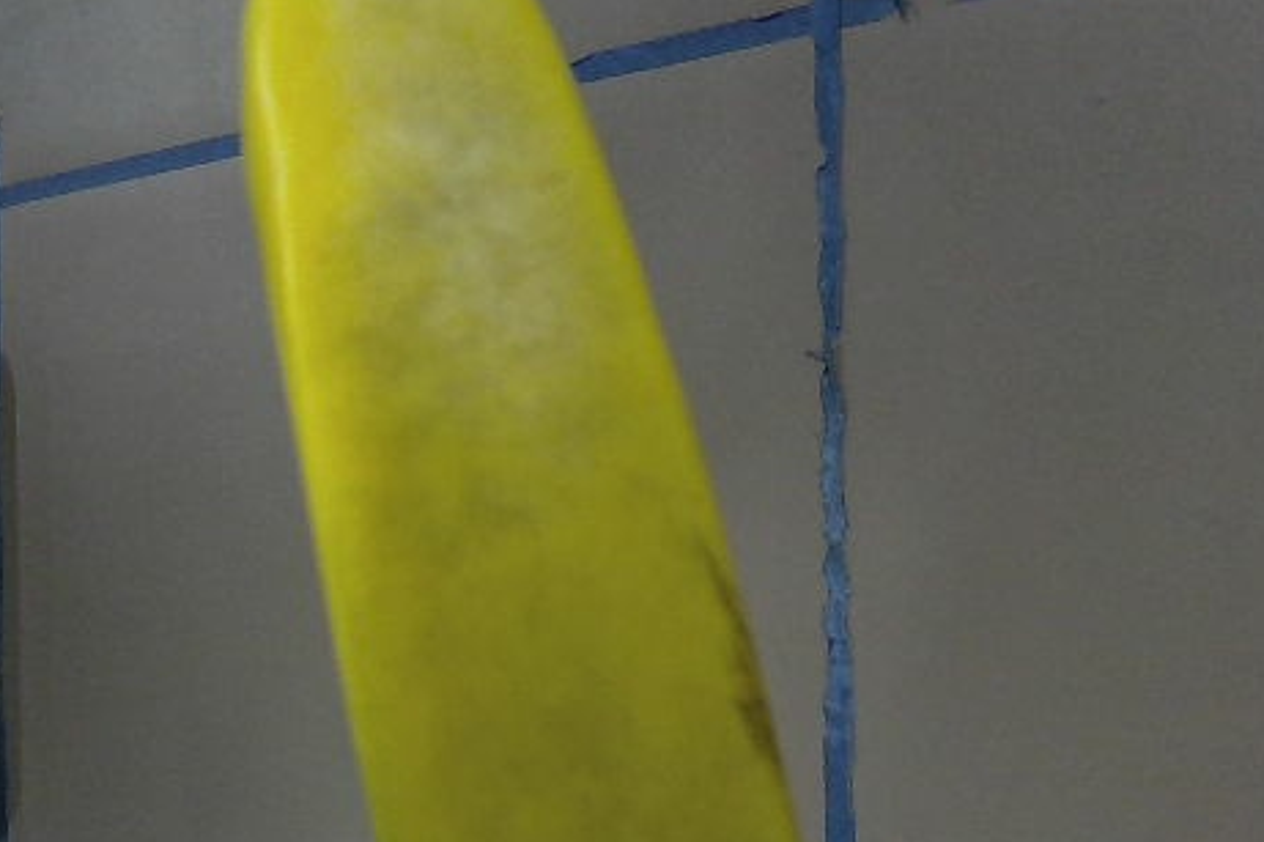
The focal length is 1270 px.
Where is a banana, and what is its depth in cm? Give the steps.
Pixel: (571, 772)
Edge pixels: (327, 603), (717, 511)
Size in pixels = √((717 - 327)² + (603 - 511)²) = 401 px
True size ≈ 4.2 cm
Depth = focal length × true size / size in pixels = 1270 × 4.2 / 401 = 13.3 cm
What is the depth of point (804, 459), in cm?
41.4
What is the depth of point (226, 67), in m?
0.530
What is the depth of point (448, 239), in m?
0.131
